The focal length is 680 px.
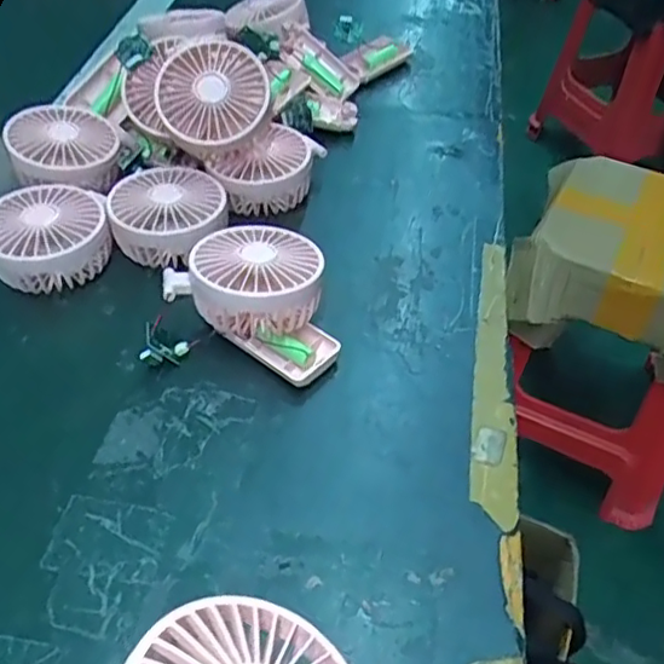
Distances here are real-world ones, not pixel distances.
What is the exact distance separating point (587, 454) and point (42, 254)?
95.5cm

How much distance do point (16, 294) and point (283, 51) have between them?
359mm

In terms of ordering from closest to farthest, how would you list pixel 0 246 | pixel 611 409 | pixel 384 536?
pixel 384 536
pixel 0 246
pixel 611 409

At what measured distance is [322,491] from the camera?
396mm

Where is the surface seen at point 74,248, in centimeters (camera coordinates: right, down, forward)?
(-18.5, -6.0, 50.0)

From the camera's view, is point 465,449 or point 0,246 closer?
point 465,449

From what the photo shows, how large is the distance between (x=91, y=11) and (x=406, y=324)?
0.784 metres

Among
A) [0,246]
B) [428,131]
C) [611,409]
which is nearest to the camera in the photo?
[0,246]

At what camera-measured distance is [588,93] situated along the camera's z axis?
1.858 metres

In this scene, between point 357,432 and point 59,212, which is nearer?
point 357,432

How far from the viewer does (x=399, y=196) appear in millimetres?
597

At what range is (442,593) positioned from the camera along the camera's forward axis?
354 millimetres

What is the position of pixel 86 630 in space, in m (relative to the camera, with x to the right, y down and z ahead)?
(-0.124, 0.152, 0.345)

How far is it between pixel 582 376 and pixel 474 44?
75.7 centimetres

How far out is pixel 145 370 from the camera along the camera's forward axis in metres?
0.464

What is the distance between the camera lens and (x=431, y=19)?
0.891 meters

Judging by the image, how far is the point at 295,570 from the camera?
0.364 meters

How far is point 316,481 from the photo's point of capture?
402 millimetres

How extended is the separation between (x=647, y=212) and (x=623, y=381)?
383 millimetres

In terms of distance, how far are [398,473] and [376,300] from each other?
150 millimetres

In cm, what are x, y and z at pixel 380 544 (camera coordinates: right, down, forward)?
(2.7, 11.9, 37.4)

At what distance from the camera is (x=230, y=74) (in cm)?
55.3

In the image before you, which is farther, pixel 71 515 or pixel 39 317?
pixel 39 317
